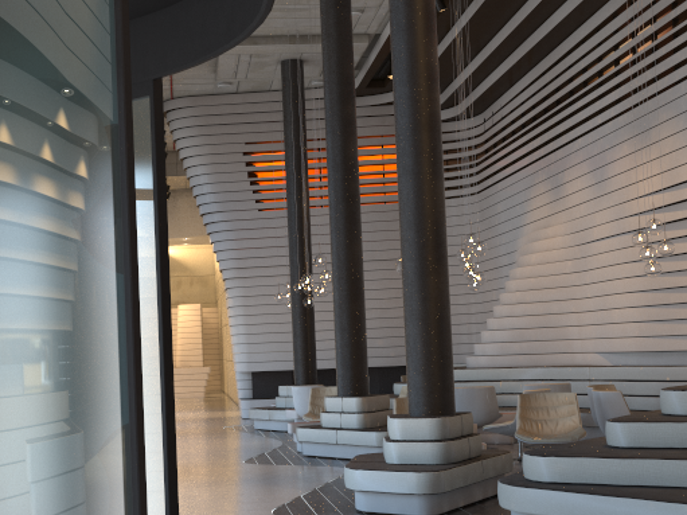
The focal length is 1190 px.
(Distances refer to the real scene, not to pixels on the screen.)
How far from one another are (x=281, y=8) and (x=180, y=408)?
44.7 ft

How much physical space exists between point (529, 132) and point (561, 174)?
6.99 ft

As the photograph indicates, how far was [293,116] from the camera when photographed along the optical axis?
19.3 meters

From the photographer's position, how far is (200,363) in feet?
122

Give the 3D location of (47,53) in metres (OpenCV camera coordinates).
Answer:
(-0.66, -0.46, 2.63)

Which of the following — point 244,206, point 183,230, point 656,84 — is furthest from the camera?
point 183,230

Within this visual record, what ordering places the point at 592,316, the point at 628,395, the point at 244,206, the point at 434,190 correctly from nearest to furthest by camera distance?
the point at 434,190, the point at 628,395, the point at 592,316, the point at 244,206

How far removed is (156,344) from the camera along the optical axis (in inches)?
196

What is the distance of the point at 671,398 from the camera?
26.1ft

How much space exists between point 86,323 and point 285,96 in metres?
17.0

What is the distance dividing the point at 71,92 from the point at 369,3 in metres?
14.7

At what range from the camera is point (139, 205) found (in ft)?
16.7

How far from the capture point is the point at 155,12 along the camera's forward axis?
196 inches

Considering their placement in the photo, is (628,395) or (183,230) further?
(183,230)

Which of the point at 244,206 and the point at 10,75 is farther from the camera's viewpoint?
the point at 244,206

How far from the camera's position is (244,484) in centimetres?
1132

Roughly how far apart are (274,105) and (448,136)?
10.8 ft

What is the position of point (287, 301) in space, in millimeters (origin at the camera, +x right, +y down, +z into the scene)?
(-996, 781, 20758)

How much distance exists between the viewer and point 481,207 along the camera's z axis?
21.2 metres

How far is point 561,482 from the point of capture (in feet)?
24.3

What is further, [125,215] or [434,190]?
[434,190]

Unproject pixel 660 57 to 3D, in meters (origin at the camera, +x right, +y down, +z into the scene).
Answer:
(3.48, -2.20, 13.38)

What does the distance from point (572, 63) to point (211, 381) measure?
2618 centimetres
